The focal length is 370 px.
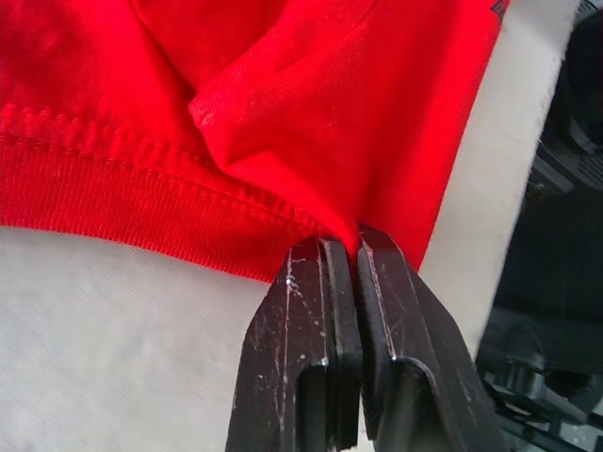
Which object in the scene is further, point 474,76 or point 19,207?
point 474,76

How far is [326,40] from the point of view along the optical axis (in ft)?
0.291

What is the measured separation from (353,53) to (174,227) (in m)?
0.062

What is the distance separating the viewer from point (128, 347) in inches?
3.57

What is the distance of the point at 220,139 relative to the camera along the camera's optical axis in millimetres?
82

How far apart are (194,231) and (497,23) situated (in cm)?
11.7

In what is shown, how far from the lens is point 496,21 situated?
120mm

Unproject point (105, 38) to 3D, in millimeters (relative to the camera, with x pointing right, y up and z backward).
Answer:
(-46, 43, -85)

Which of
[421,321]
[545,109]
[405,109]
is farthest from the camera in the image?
[545,109]

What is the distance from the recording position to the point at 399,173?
107 mm

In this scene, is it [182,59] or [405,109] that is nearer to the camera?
[182,59]

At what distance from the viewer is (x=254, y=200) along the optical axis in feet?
0.291

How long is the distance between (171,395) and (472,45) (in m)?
0.135

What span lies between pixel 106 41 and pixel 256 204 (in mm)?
51

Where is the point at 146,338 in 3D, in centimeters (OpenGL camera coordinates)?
(-3.9, -2.9, -9.2)

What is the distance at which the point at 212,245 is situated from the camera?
8.9 centimetres

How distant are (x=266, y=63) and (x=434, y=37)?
63 mm

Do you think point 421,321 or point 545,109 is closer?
point 421,321

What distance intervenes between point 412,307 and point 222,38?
7.5cm

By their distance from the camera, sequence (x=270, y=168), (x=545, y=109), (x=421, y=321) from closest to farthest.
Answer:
1. (x=421, y=321)
2. (x=270, y=168)
3. (x=545, y=109)

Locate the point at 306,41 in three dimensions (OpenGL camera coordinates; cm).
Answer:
(0.1, 4.3, -8.6)

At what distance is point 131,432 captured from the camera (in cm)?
8.8

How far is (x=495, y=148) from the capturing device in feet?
0.451
